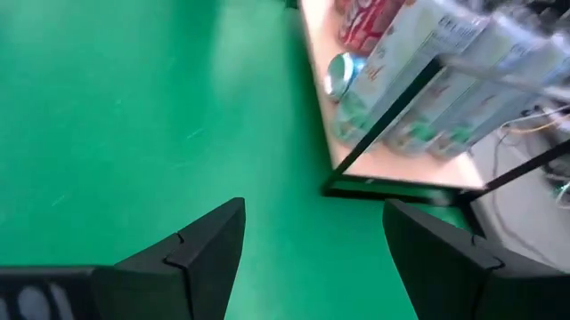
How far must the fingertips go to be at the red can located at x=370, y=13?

The red can located at x=370, y=13 is located 35.3 centimetres from the end effector's fingertips.

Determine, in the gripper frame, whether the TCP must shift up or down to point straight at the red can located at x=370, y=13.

For pointing at the red can located at x=370, y=13, the required vertical shift in the tool frame is up.

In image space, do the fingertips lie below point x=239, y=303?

No.

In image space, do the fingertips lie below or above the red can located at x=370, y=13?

In the image, the fingertips are below the red can located at x=370, y=13.

